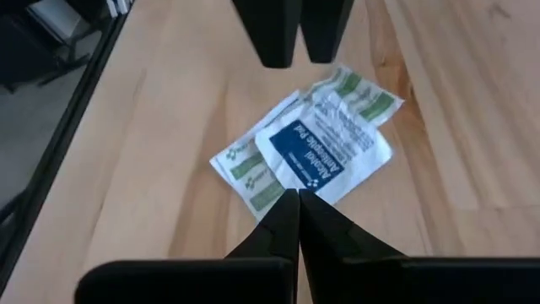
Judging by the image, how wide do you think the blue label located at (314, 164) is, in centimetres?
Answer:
My estimate is 1.8 cm.
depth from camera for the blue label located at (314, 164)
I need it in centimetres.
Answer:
Roughly 12.5 cm from the viewpoint.
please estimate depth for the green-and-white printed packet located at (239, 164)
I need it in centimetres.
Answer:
Somewhere near 13.7 cm.
